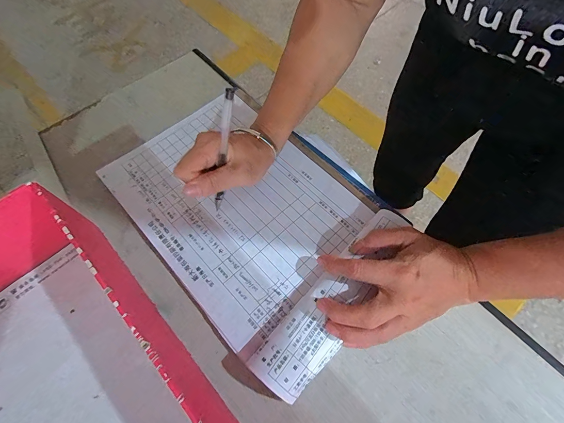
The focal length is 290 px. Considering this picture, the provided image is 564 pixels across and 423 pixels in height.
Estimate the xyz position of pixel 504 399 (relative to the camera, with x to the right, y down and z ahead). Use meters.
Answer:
(0.206, 0.174, 0.273)

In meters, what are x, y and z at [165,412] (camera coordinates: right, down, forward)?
(-0.102, 0.176, 0.258)

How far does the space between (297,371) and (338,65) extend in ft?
1.117

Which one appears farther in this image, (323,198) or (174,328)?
(323,198)

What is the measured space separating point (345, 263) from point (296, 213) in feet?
0.304

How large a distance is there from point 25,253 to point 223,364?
226 millimetres

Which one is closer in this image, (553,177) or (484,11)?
(484,11)

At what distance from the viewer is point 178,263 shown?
1.046 ft

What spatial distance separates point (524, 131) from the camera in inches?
17.51

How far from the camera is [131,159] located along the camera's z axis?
377mm

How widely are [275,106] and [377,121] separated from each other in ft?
3.671

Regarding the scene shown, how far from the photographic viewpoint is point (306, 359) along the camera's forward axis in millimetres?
262

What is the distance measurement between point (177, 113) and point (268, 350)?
33.1cm

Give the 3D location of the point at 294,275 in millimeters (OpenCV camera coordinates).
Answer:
(13, 68, 314)

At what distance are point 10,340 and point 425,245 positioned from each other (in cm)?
40.8

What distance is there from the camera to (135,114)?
1.373ft

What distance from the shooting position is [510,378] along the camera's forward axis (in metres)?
0.280

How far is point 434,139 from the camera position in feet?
1.824

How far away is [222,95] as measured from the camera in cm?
42.7

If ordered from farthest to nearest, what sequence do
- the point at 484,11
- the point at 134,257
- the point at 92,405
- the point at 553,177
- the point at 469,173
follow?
the point at 469,173 → the point at 553,177 → the point at 134,257 → the point at 92,405 → the point at 484,11

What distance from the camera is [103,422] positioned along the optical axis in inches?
10.11

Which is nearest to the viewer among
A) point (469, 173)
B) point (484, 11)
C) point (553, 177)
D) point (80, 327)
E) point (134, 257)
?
point (484, 11)

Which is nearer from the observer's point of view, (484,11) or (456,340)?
(484,11)
